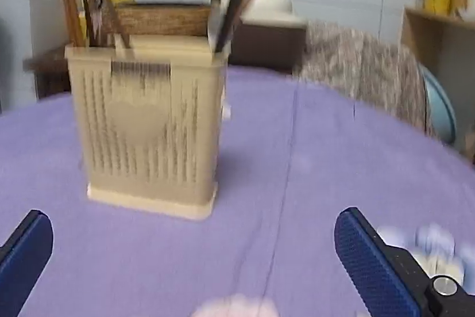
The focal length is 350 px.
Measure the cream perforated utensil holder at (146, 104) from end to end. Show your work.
True size ≈ 17.4 cm
Edges: (136, 208), (147, 37)
Apparent size = √((147 - 136)² + (208 - 37)²) = 171 px
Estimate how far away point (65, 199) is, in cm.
34.8
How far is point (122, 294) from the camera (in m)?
0.239
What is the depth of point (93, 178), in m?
0.349
